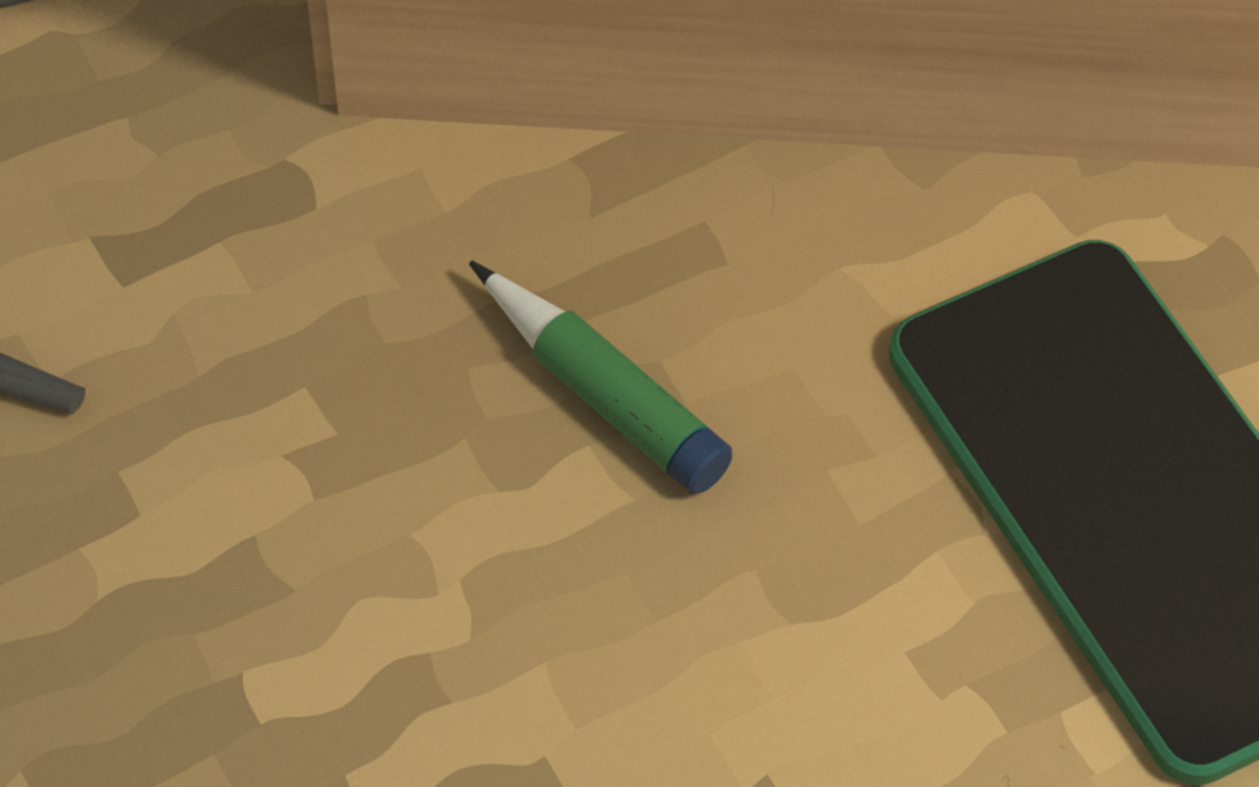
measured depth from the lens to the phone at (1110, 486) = 793 mm
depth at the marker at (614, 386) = 800 mm
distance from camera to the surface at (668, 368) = 820 mm
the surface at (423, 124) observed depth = 861 mm
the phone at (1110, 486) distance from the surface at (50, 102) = 295 mm
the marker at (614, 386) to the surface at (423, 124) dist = 105 mm
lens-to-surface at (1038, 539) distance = 785 mm
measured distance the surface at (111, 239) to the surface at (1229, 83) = 287 mm
